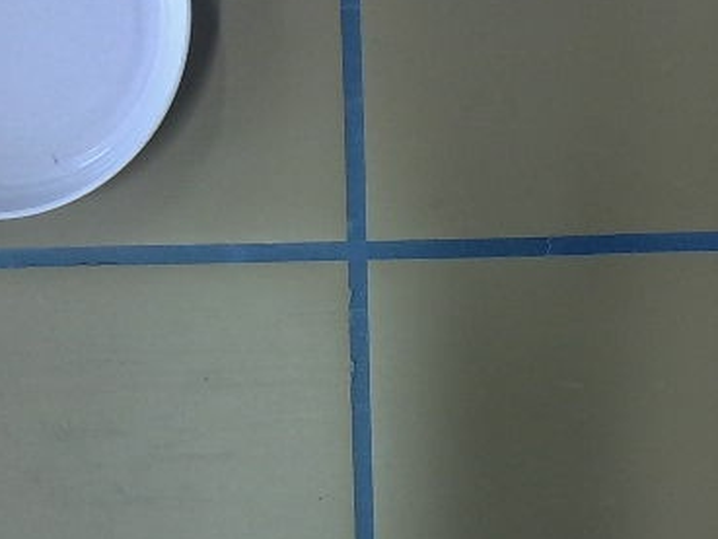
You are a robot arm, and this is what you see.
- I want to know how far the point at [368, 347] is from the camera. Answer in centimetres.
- Maybe 47.0 cm.
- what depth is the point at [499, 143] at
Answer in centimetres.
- Somewhere near 45.4 cm.
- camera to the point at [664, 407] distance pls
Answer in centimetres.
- Somewhere near 45.8 cm.
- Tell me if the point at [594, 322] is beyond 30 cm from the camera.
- Yep
